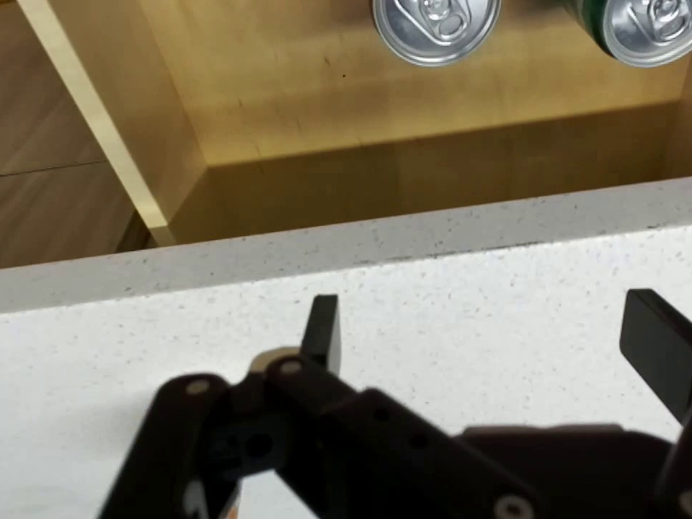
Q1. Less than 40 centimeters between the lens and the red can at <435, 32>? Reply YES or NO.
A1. YES.

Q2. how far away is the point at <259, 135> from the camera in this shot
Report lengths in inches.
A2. 14.9

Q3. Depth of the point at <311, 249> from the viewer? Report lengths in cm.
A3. 27.1

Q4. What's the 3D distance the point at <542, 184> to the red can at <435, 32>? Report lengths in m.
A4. 0.213

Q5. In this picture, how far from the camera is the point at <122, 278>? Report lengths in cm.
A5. 28.2

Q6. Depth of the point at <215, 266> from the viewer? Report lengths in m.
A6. 0.276

